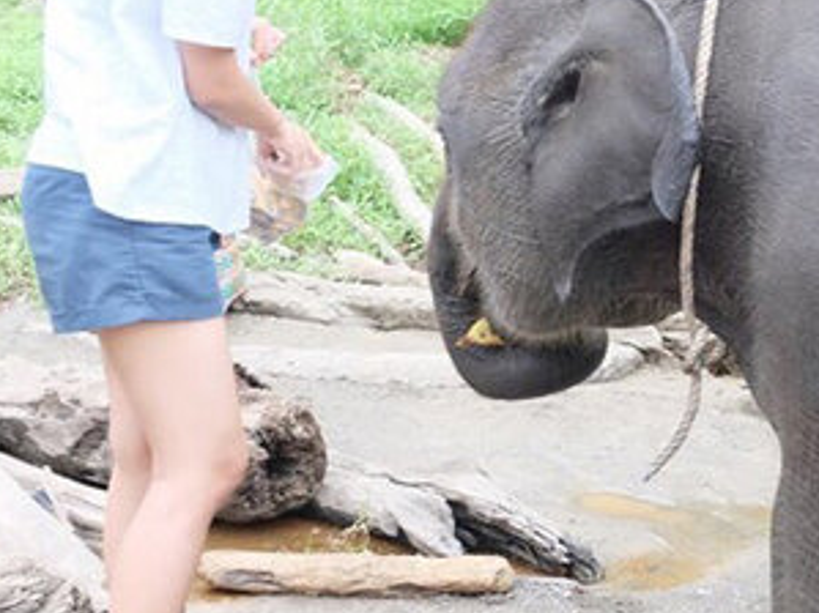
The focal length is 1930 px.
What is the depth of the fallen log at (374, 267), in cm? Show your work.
Opposite edges: (333, 262), (425, 275)
Physical span ~ 37.2 cm
Apparent span = sqrt((425 - 333)**2 + (275 - 262)**2) = 93 px
Depth = focal length * physical span / apparent span = 1930 * 37.2 / 93 = 772.0 cm
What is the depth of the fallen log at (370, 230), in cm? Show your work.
Opposite edges: (329, 196), (403, 265)
Physical span ~ 42.6 cm
Apparent span = sqrt((403 - 329)**2 + (265 - 196)**2) = 101 px
Depth = focal length * physical span / apparent span = 1930 * 42.6 / 101 = 814.0 cm
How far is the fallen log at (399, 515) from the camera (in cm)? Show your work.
Opposite edges: (314, 498), (464, 553)
Physical span ~ 41.4 cm
Apparent span = sqrt((464 - 314)**2 + (553 - 498)**2) = 160 px
Depth = focal length * physical span / apparent span = 1930 * 41.4 / 160 = 499.4 cm
